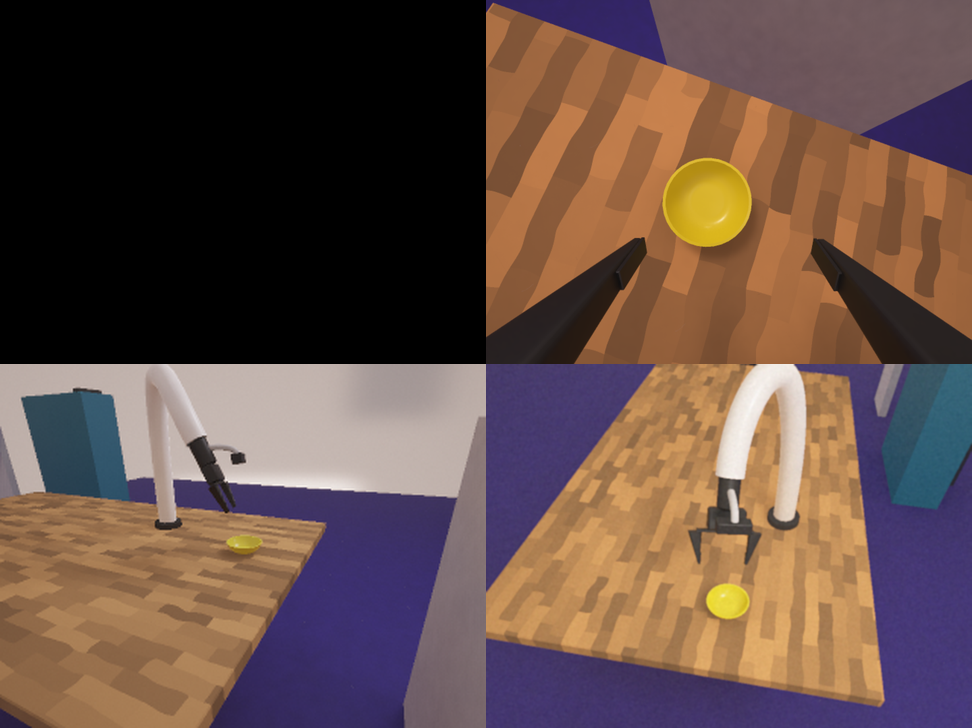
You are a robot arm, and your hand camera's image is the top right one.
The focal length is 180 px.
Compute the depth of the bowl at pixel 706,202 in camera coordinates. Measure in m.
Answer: 0.216
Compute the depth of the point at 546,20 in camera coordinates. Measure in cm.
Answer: 94.2
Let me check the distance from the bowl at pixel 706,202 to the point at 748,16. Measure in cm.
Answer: 54.7
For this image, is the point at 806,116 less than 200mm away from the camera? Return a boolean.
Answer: false
